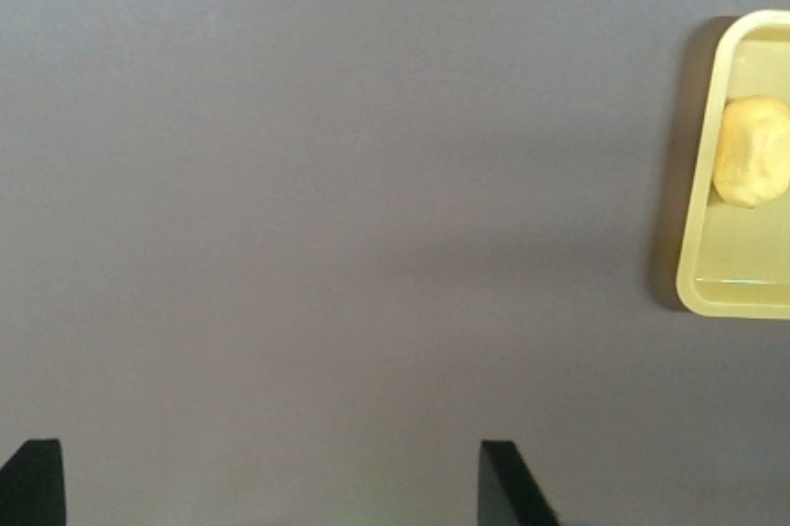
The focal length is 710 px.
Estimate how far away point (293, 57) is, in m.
0.602
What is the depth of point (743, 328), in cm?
64.9
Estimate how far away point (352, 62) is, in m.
0.602
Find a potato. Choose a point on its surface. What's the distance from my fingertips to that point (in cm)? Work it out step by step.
Where the fingertips would meet: at (272, 487), depth ~ 16.4 cm
Potato: at (758, 148), depth ~ 57.1 cm
Ahead = object depth - fingertip depth = 57.1 - 16.4 = 40.7 cm
Right of the fingertips ~ 37.0 cm
Down from the fingertips ~ -12.1 cm
Total distance = sqrt(ahead**2 + right**2 + down**2) = sqrt(40.7**2 + 37.0**2 + (-12.1)**2) = 56.3 cm
